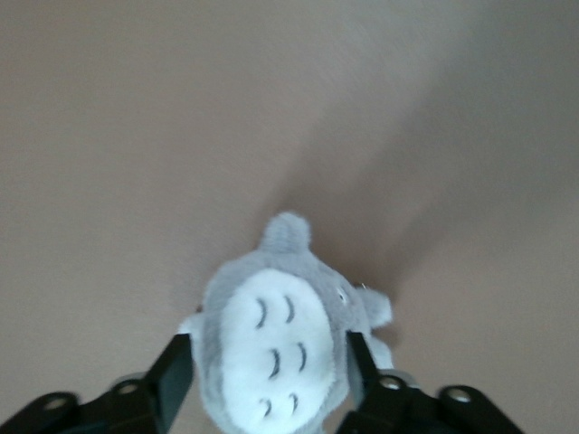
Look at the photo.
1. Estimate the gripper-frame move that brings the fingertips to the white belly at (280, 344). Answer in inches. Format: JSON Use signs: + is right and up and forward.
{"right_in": 0.2, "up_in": 0.3, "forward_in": -0.6}
